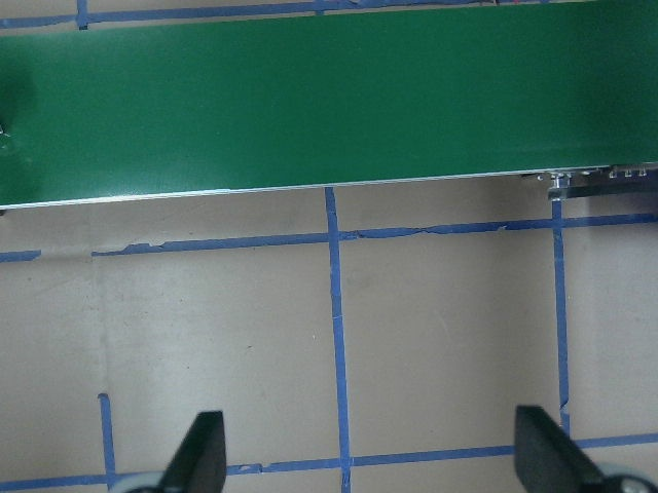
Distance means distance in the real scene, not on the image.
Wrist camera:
### How far is the spot at pixel (109, 264) to the spot at pixel (423, 169)?
Approx. 33.2 centimeters

### camera to the spot at pixel (181, 215) distance pls
Approx. 49.7 centimeters

### I'm wondering how far the spot at pixel (66, 199) is from the spot at pixel (380, 449).
Approx. 39.8 centimeters

### From the camera, how far is the spot at pixel (423, 169)?
Approx. 42.7 centimeters

### how far is it the spot at pixel (177, 219) to the spot at pixel (126, 288)
Approx. 8.9 centimeters

### How far away does the spot at pixel (109, 264) sit from the point where this was shot?
Approx. 49.7 centimeters

